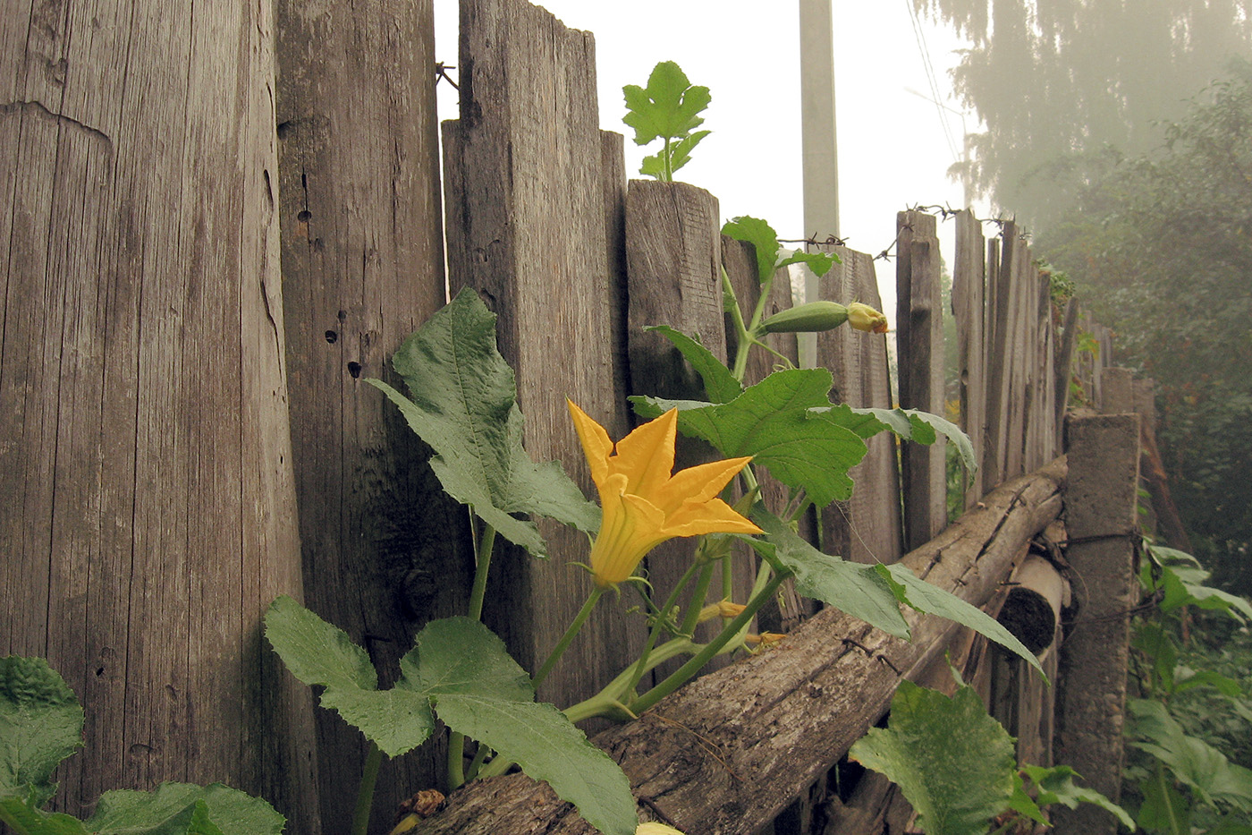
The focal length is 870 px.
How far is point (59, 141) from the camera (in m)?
0.605
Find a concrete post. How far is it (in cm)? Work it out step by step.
Position in the image: (1098, 609)
Endpoints: (1087, 831), (1105, 418)
Size in pixels = √((1105 − 1087)² + (831 − 418)²) = 413 px
Real size ≈ 92.8 cm
Depth = focal length × real size / size in pixels = 870 × 92.8 / 413 = 195.5 cm
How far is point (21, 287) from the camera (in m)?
0.592
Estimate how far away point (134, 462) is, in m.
0.632
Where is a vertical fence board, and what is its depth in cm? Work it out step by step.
Position in the image: (682, 307)
Endpoints: (672, 183), (675, 668)
Size in pixels = √((675 − 672)² + (668 − 183)²) = 485 px
Real size ≈ 59.5 cm
Depth = focal length × real size / size in pixels = 870 × 59.5 / 485 = 106.7 cm
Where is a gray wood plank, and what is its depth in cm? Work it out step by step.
Position in the image: (920, 370)
Endpoints: (916, 212), (926, 541)
Size in pixels = √((926 − 916)² + (541 − 212)²) = 329 px
Real size ≈ 61.6 cm
Depth = focal length × real size / size in pixels = 870 × 61.6 / 329 = 162.9 cm
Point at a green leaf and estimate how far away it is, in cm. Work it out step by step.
Position in the image: (479, 424)
Endpoints: (425, 326), (545, 554)
Size in pixels = √((545 − 425)² + (554 − 326)²) = 258 px
Real size ≈ 23.2 cm
Depth = focal length × real size / size in pixels = 870 × 23.2 / 258 = 78.2 cm
